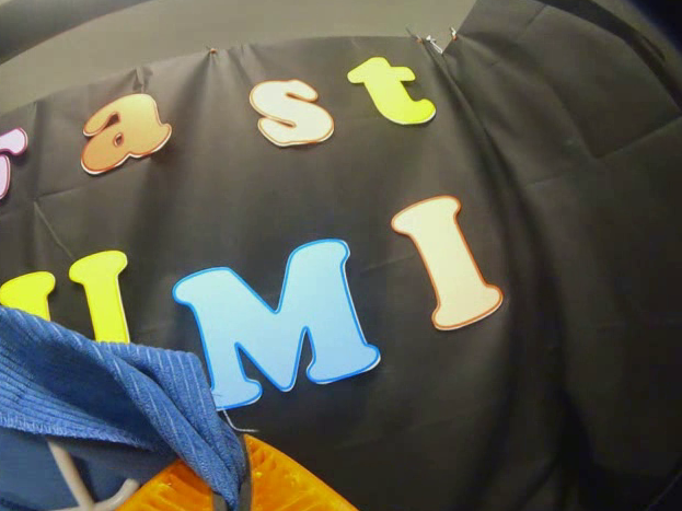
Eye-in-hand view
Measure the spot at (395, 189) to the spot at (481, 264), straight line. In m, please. 0.269 m
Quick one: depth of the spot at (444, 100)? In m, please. 0.885 m
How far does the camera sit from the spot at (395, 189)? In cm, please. 77.7 cm
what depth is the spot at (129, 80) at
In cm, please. 69.4 cm
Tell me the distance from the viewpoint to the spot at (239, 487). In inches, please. 3.6 in
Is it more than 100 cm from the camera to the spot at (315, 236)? nope
